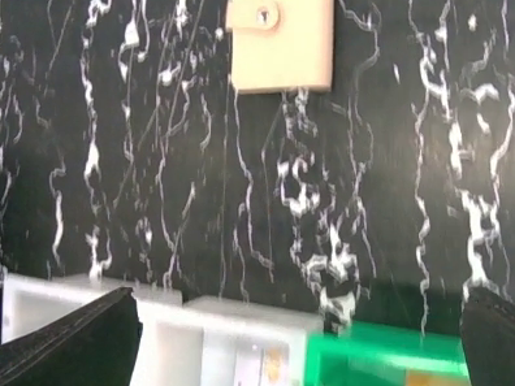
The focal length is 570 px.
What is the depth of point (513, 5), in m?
0.370
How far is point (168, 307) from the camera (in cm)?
37.7
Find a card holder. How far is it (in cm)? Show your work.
Location: (282, 13)
Edges: (228, 13), (334, 13)
Span in pixels = 334 − 228 = 106 px
True span ≈ 7.7 cm
Depth = focal length × true span ÷ span in pixels = 570 × 7.7 ÷ 106 = 41.4 cm
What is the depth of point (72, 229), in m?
0.494
